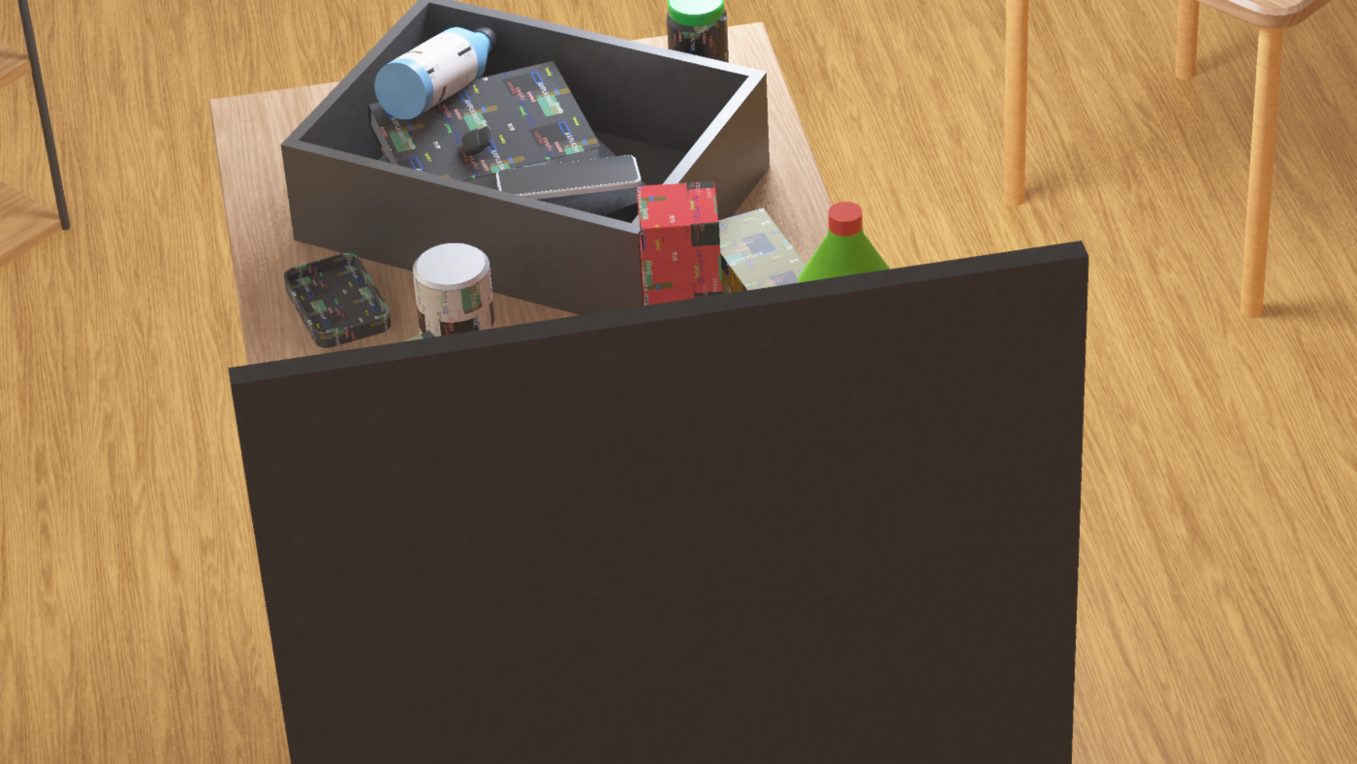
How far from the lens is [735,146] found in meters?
3.60

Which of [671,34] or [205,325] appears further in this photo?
[205,325]

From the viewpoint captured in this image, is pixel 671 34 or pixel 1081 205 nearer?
pixel 671 34

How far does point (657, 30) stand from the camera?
16.554 ft

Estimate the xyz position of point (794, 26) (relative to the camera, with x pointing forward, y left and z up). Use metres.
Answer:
(5.038, -0.164, 0.504)

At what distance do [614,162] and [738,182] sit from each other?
137 millimetres

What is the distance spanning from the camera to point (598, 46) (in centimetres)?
369.2

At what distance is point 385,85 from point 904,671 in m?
1.04

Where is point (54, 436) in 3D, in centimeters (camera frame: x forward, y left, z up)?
(439.5, 77.2, -6.8)

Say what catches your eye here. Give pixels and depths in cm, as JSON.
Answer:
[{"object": "tray", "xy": [336, 300], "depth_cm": 355.6}, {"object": "plug", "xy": [476, 141], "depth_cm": 359.1}]

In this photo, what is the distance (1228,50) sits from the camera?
4.94m

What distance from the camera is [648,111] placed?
371.6 centimetres

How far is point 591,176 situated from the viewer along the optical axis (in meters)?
3.56

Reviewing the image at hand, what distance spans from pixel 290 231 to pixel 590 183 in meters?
0.34

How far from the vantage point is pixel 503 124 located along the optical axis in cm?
363.5

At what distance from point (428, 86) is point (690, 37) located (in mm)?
289

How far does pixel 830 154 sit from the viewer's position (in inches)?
188.56

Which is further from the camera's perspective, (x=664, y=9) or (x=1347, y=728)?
(x=664, y=9)
